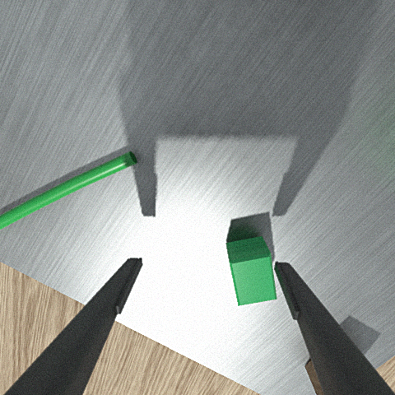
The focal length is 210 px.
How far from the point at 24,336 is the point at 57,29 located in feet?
0.60

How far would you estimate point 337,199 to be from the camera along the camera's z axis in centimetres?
11.1

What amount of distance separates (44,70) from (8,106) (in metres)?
0.03

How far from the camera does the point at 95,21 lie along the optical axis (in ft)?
0.30

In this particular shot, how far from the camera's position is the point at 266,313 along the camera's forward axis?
0.14 meters

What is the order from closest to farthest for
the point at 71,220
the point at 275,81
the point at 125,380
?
1. the point at 275,81
2. the point at 71,220
3. the point at 125,380

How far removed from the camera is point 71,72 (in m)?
0.10

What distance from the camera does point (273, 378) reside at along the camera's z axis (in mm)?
156

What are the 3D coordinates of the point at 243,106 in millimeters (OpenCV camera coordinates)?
(22, -43, 99)

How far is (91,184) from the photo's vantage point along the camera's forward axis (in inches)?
4.47

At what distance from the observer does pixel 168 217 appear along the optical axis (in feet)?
0.39

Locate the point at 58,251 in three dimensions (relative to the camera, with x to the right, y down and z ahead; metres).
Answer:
(-0.079, 0.031, 0.127)

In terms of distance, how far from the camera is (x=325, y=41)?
0.09 m

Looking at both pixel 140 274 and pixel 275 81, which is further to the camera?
pixel 140 274

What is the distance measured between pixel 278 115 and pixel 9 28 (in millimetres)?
121

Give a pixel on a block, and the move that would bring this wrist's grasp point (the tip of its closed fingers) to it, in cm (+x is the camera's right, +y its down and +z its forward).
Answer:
[251,271], offset (2.1, 0.5, 0.3)

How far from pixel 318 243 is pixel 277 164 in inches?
2.11

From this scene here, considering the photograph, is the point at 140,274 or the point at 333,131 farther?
the point at 140,274
